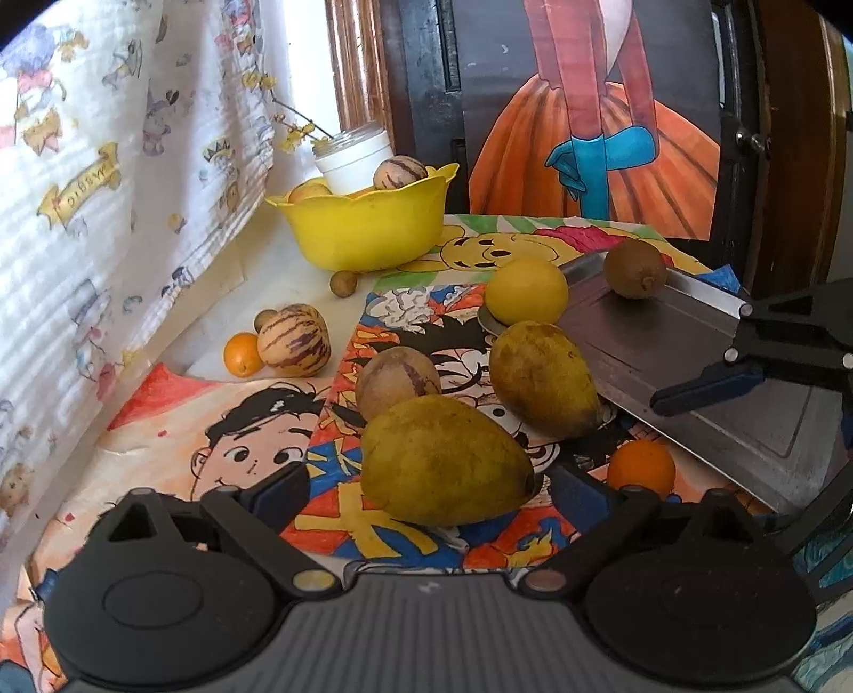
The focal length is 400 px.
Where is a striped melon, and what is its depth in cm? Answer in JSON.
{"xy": [294, 345], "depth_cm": 24.5}
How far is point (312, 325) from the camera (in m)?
0.253
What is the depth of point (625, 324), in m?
0.287
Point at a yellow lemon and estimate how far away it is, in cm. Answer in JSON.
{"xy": [528, 289], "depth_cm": 26.9}
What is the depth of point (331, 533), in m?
0.161
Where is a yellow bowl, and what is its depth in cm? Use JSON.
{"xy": [377, 230], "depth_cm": 36.8}
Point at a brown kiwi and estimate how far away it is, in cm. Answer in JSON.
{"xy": [635, 270], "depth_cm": 28.6}
